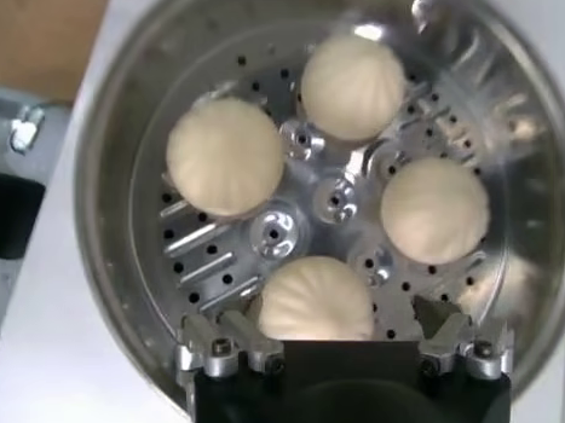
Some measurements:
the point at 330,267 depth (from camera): 24.7 cm
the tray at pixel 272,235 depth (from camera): 28.2 cm
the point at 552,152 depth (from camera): 23.5 cm
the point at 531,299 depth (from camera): 23.3 cm
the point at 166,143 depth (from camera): 28.1 cm
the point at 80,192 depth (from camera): 20.8 cm
